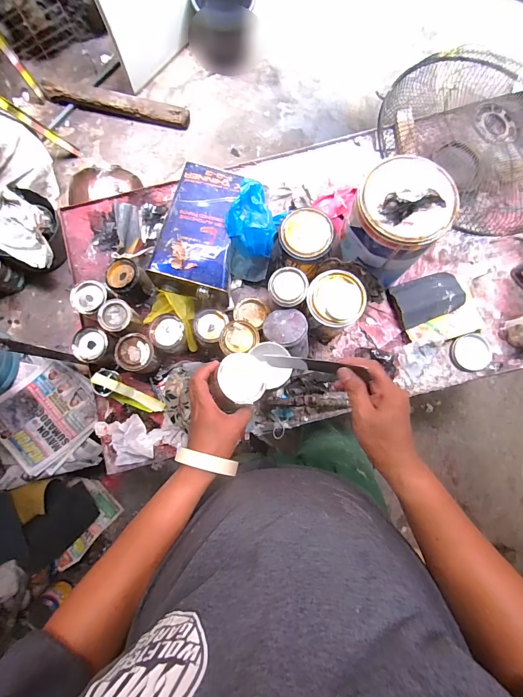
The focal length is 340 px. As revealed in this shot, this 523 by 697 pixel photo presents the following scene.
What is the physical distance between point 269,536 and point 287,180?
2.462 feet

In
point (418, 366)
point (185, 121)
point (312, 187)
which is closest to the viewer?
point (418, 366)

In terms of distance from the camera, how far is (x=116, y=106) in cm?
154.5

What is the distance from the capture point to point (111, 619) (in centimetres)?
33.7

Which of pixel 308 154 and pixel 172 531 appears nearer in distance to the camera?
pixel 172 531

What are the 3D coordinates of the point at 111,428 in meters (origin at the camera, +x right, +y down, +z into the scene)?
(-0.312, 0.165, 0.689)

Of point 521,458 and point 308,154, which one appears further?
point 521,458

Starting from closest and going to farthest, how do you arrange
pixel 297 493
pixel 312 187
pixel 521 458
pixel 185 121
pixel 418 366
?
pixel 297 493
pixel 418 366
pixel 312 187
pixel 521 458
pixel 185 121

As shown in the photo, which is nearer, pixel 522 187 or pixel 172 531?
pixel 172 531

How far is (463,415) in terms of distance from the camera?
142.1 centimetres

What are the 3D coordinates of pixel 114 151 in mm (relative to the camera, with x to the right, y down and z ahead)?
(-702, -931, 1591)

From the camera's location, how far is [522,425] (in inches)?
55.68

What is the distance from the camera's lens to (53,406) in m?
1.13

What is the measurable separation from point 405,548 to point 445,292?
54.9cm

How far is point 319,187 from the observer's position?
797 mm

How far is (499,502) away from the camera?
4.572 ft

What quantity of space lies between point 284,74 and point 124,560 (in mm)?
2074

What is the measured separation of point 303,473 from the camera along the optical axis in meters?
0.44

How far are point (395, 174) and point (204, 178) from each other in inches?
14.04

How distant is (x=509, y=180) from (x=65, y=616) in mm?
1116

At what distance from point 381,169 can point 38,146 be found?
1.59 m

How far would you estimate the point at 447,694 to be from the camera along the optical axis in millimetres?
204

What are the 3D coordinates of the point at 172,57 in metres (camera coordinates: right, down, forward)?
(-0.426, -1.383, 1.618)
